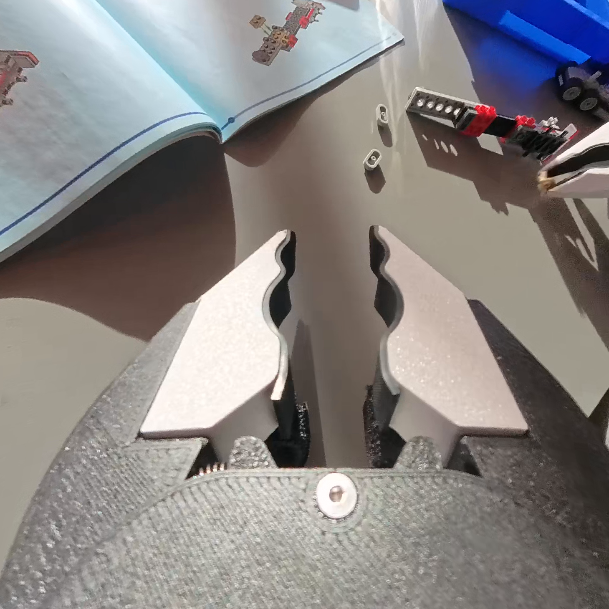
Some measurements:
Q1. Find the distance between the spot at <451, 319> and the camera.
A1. About 8.5 centimeters.

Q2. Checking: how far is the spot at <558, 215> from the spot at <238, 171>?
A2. About 25.1 centimeters.

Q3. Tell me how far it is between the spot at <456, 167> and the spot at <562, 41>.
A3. About 24.2 centimeters.

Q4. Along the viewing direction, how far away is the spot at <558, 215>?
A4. About 24.6 centimeters.

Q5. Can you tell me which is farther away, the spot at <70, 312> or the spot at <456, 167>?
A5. The spot at <456, 167>.

